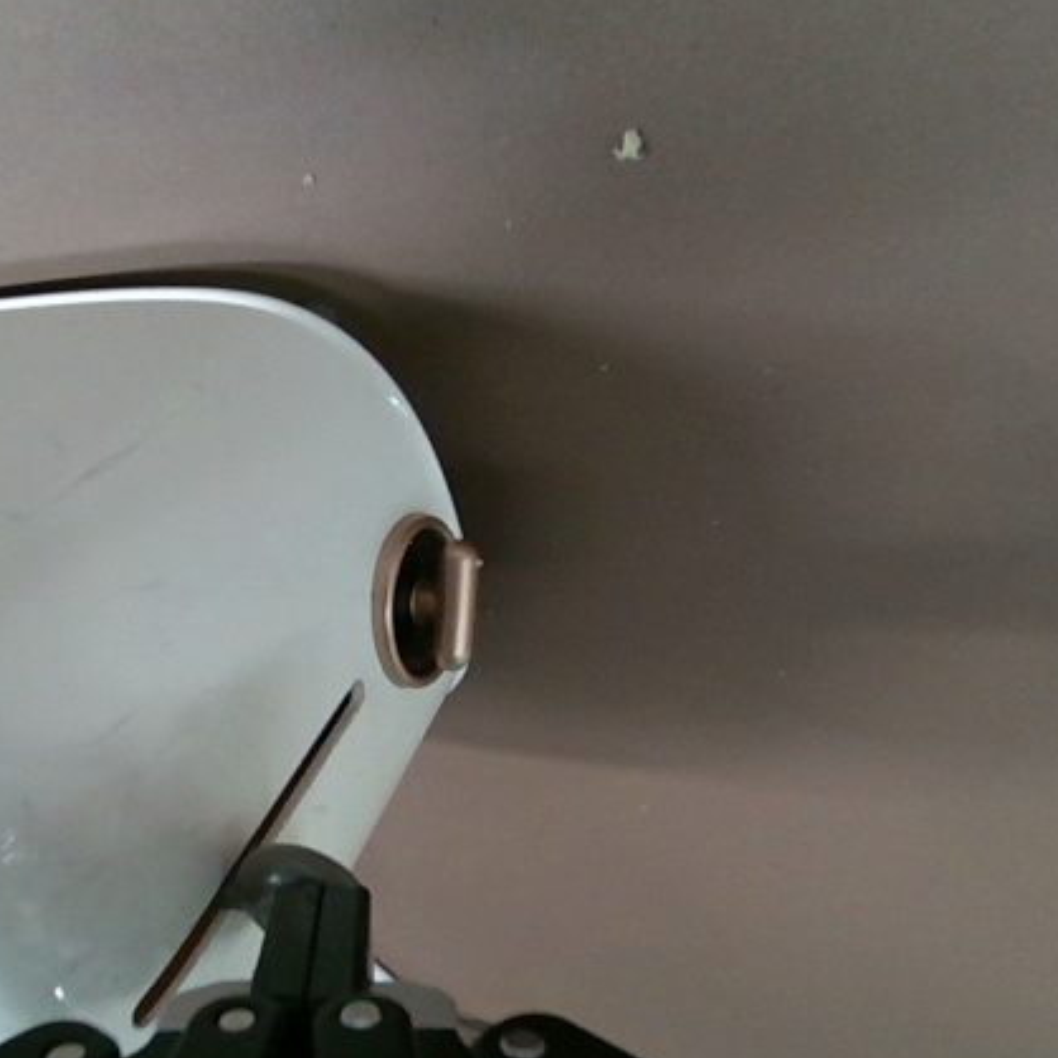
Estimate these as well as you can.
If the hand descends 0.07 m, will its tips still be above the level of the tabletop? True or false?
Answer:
True
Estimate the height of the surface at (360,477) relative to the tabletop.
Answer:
0.043 m
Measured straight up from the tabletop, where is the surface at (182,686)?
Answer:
0.109 m
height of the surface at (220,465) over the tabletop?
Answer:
0.068 m
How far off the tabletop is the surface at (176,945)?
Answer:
0.137 m
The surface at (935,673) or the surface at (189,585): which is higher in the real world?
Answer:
The surface at (189,585)
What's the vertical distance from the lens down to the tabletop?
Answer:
0.195 m
